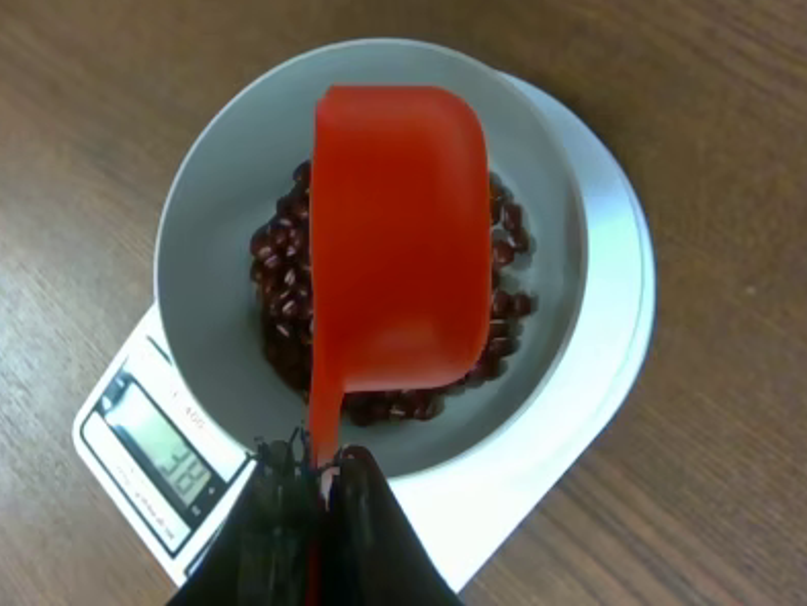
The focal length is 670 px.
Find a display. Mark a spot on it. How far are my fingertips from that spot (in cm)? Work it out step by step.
Where the fingertips would meet: at (326, 480), depth ≈ 9.5 cm
Display: at (136, 418), depth ≈ 26.6 cm
Ahead = object depth − fingertip depth = 26.6 − 9.5 = 17.1 cm
Right of the fingertips ≈ -7.7 cm
Down from the fingertips ≈ 3.8 cm
Total distance = √(ahead² + right² + down²) = √(17.1² + (-7.7)² + 3.8²) = 19.1 cm
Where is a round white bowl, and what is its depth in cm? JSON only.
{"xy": [248, 148], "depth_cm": 21.1}
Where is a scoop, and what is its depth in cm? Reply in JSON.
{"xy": [400, 162], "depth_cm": 11.6}
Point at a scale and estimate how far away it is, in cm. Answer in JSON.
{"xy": [166, 463], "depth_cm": 25.7}
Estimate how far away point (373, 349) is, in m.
0.11
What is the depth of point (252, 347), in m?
0.21
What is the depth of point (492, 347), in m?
0.20
